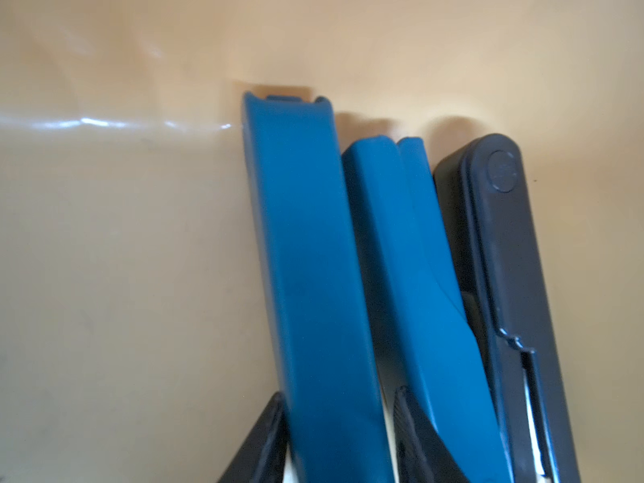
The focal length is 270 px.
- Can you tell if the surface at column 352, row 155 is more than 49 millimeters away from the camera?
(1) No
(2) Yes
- (2)
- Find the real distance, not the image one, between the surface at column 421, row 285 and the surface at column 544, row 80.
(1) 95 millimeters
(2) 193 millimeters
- (1)
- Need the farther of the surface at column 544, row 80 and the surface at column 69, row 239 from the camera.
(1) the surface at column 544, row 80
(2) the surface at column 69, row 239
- (1)
